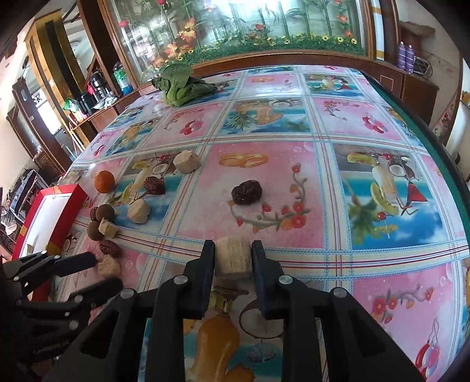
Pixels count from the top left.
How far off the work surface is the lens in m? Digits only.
0.124

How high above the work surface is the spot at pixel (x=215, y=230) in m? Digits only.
0.000

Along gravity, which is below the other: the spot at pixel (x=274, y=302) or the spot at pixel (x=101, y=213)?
spot at pixel (x=101, y=213)

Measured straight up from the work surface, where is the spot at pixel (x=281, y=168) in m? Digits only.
0.000

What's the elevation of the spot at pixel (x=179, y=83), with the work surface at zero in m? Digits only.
0.052

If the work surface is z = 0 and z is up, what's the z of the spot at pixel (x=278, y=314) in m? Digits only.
0.040

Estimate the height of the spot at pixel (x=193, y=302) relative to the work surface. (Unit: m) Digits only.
0.050

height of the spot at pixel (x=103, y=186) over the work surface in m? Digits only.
0.016

